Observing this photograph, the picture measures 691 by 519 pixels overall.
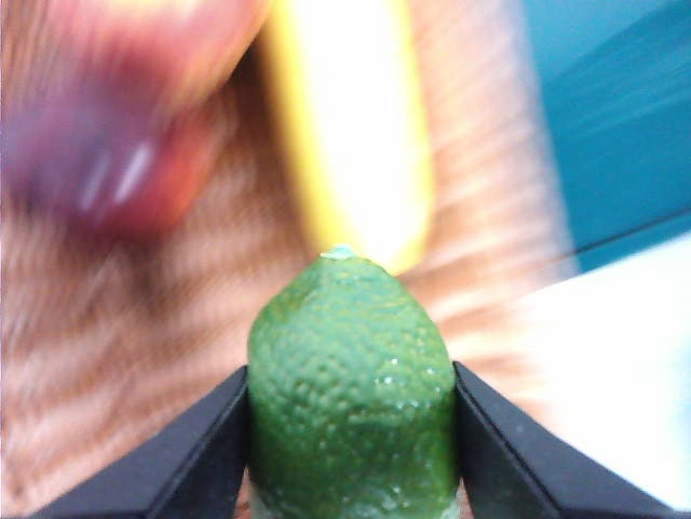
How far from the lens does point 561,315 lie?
239mm

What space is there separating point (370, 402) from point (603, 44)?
0.235 meters

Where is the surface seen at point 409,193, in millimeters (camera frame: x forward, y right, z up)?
(189, 22, 26)

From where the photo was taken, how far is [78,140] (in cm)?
15.2

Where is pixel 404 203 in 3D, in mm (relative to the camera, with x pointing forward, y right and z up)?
(188, 19, 22)

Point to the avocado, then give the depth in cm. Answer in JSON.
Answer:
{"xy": [351, 395], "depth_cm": 10.3}

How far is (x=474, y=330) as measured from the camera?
20.0 cm

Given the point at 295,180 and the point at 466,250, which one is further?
the point at 295,180

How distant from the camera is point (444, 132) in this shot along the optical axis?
194 mm

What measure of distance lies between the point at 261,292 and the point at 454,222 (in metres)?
0.088

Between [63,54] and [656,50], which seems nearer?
[63,54]

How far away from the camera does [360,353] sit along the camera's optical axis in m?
0.106

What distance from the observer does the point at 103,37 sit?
6.31 inches

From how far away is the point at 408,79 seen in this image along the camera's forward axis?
19.6cm

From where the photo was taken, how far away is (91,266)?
0.671 ft

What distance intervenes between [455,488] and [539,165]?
0.179m

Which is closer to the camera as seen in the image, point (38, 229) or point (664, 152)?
point (38, 229)

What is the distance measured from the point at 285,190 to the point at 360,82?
0.061 m
